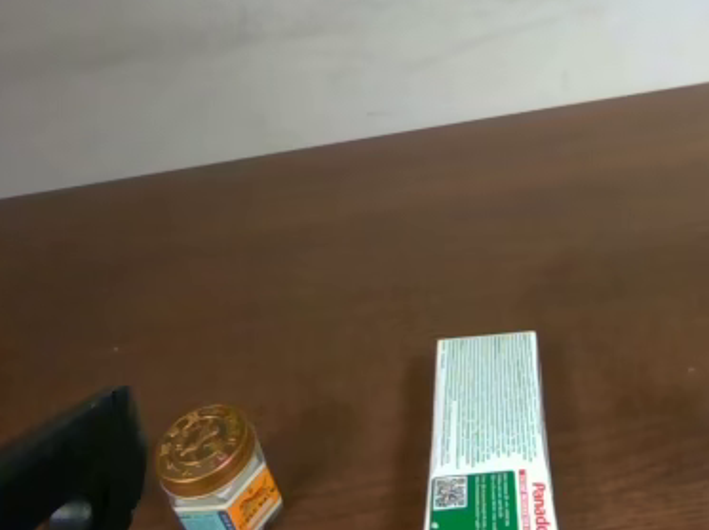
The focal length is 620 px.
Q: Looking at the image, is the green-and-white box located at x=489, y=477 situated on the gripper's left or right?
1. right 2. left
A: 1
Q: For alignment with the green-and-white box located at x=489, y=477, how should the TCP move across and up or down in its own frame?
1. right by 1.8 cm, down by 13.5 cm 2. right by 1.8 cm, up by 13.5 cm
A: 1
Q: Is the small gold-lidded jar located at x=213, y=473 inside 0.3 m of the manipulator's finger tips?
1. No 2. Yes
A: 2
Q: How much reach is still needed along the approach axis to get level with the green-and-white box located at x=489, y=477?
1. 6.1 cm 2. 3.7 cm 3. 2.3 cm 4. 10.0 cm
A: 4
